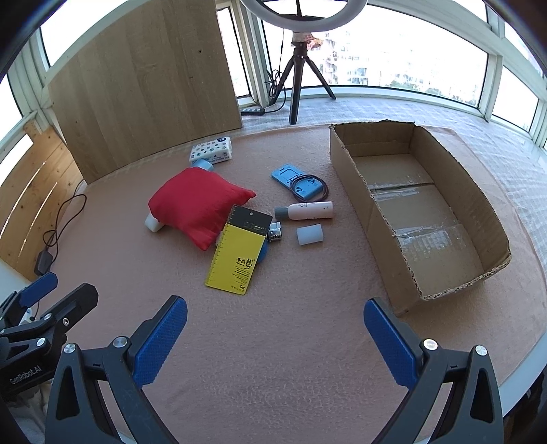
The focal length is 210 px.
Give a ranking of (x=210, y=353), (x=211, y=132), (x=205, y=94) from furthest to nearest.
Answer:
(x=211, y=132), (x=205, y=94), (x=210, y=353)

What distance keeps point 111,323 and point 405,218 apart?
0.421m

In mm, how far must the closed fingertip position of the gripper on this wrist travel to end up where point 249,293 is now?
93

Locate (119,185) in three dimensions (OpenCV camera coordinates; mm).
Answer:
(-373, -124, 397)

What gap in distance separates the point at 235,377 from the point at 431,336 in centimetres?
20.2

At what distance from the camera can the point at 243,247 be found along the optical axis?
22.4 cm

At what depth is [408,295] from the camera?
142 mm

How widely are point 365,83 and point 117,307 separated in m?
0.770

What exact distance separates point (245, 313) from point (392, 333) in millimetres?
158

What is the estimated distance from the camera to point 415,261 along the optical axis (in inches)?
7.72

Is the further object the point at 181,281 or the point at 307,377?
the point at 181,281

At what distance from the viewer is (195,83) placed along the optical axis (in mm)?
332

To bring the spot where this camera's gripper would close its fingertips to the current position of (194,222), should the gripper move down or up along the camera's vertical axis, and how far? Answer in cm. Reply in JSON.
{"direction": "up", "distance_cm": 5.3}

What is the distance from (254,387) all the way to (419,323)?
174 millimetres

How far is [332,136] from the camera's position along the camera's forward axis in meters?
0.255

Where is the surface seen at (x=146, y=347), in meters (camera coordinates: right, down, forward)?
(-0.049, 0.042, 0.062)

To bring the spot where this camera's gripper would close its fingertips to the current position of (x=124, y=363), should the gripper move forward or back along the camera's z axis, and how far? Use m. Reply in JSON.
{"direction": "back", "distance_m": 0.079}

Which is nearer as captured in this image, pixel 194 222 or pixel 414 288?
pixel 414 288

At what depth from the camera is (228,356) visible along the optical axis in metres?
0.180

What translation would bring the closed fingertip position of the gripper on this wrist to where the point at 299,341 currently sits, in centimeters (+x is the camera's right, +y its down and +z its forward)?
(2.3, 6.1, 5.1)

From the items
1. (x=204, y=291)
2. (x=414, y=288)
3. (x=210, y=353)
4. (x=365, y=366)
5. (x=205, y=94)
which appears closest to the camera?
(x=414, y=288)

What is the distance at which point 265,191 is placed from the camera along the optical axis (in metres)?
0.293

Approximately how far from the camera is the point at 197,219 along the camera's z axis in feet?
0.752

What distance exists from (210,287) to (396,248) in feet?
0.631

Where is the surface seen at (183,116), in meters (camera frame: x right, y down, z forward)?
(-0.206, -0.270, 0.385)

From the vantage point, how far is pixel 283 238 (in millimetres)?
246
